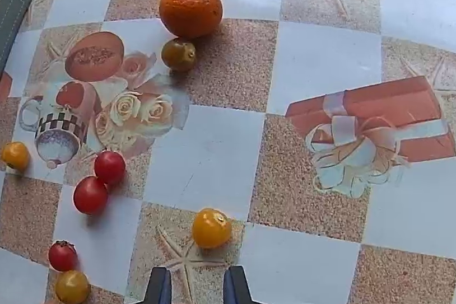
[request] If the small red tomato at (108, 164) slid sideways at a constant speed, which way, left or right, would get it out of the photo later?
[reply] Right
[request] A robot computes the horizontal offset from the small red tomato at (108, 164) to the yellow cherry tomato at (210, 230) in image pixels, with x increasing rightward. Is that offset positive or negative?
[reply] Positive
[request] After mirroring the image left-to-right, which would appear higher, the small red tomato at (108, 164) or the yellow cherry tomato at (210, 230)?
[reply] The small red tomato
